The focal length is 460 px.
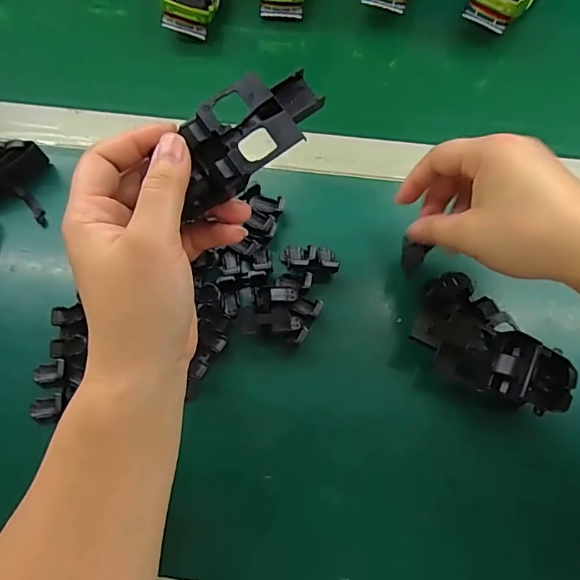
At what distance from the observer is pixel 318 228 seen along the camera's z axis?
374 millimetres

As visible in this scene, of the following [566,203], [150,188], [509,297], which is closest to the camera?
[150,188]

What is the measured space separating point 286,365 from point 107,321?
0.152m

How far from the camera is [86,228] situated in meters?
0.212

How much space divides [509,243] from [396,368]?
12.0 centimetres

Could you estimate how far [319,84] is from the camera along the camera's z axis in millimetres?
492

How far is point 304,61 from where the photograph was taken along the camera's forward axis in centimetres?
48.1

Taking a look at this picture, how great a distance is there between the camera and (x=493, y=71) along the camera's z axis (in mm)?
486

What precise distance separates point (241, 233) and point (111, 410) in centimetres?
10.8

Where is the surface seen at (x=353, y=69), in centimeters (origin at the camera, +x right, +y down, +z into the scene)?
(6.8, -23.6, 49.2)

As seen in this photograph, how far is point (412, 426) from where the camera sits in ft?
1.043

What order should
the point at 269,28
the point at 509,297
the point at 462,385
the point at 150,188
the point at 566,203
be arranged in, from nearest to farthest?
the point at 150,188 → the point at 566,203 → the point at 462,385 → the point at 509,297 → the point at 269,28

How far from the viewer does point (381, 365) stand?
327mm

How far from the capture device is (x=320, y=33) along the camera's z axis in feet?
1.563

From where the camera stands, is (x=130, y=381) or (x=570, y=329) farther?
(x=570, y=329)

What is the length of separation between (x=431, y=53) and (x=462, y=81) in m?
0.045

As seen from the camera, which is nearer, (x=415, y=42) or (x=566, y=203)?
(x=566, y=203)

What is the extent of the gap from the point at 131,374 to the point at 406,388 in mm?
192

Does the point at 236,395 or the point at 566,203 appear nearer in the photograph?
the point at 566,203

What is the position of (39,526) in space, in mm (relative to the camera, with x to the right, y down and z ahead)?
(-118, 111, 216)

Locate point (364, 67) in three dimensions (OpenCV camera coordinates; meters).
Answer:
(0.080, -0.238, 0.492)

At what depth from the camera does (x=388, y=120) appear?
51.1cm
